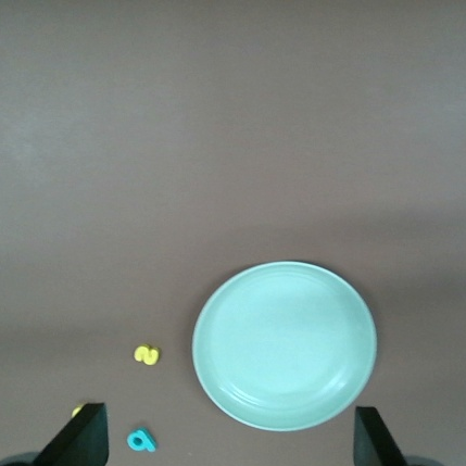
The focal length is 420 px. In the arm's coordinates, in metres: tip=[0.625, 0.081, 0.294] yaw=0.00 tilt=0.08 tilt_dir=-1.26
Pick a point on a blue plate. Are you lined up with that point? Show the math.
Blue plate: pixel (285, 337)
Going straight down, the gripper lands at: (242, 264)
Offset right in the picture ≈ 0.046 m
Offset up in the picture ≈ -0.085 m
Picture right, in the arm's axes = (cos(yaw), sin(yaw)) = (cos(0.00), sin(0.00)) = (1.000, 0.000)
Picture up, in the arm's axes = (-sin(yaw), cos(yaw)) = (0.000, 1.000)
Move = offset right * picture right + offset up * picture up = 0.046 * (1.000, 0.000) + (-0.085) * (0.000, 1.000) = (0.046, -0.085) m
Target = tip + move = (0.625, 0.081) + (0.046, -0.085) = (0.671, -0.004) m
Length of the move = sqrt(0.046^2 + (-0.085)^2) = 0.097 m
Lined up (within 0.02 m)? 0.097 >= 0.02, so no
